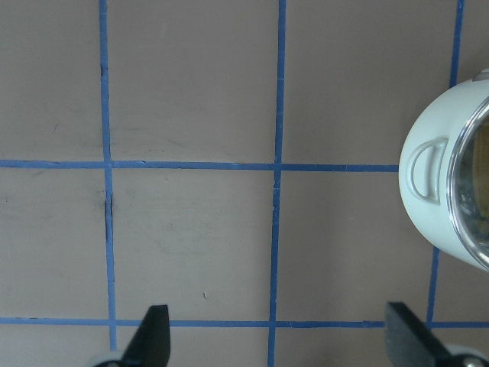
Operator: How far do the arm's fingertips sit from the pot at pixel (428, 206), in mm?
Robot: 332 millimetres
